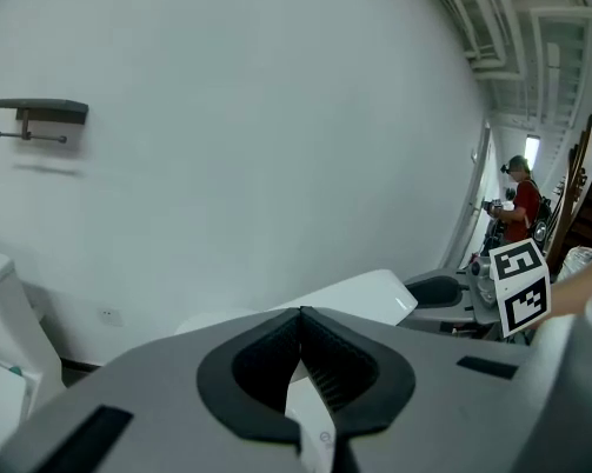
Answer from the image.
Between the surface at (420, 164) and the surface at (251, 88), the one more in the foreground is the surface at (251, 88).
Between the surface at (314, 88) and the surface at (343, 188), the one more in the foreground is the surface at (314, 88).
Between the surface at (239, 239) and the surface at (293, 242), the one more in the foreground is the surface at (239, 239).
